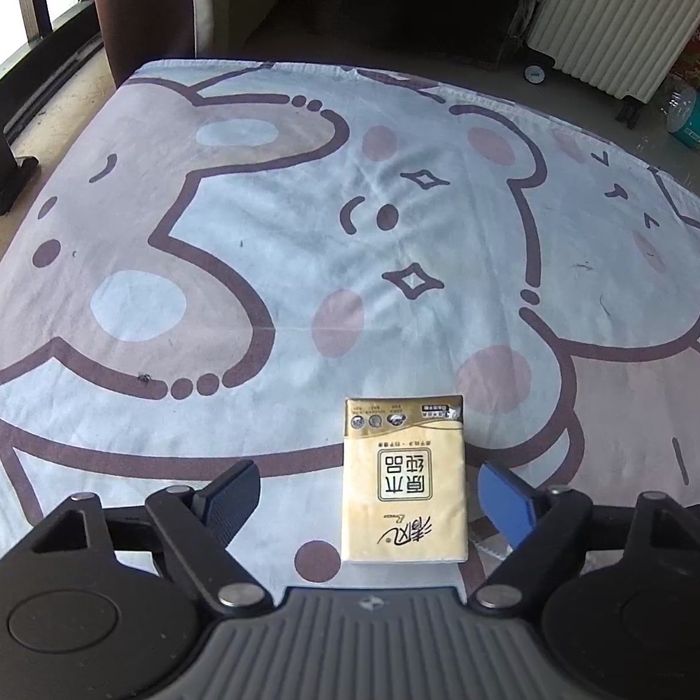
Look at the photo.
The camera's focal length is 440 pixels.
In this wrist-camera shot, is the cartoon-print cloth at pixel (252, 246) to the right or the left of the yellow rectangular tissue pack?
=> Left
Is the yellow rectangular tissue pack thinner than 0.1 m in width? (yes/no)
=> Yes
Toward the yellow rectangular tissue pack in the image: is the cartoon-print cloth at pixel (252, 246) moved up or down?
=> Down
